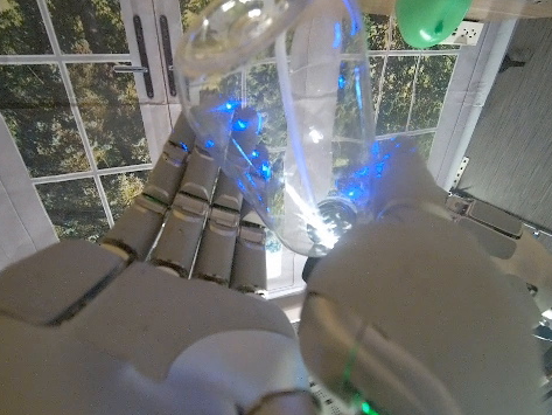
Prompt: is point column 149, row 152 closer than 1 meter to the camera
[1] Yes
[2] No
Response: 1

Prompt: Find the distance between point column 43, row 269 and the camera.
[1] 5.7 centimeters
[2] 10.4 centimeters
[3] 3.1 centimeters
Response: 1

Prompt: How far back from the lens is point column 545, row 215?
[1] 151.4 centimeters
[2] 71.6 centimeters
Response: 1

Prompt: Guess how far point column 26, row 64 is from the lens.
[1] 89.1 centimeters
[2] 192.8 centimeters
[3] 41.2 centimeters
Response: 3

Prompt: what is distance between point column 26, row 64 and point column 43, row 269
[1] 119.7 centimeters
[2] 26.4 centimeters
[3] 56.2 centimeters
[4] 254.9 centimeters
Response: 3

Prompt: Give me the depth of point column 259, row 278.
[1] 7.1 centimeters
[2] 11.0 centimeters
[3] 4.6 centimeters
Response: 2

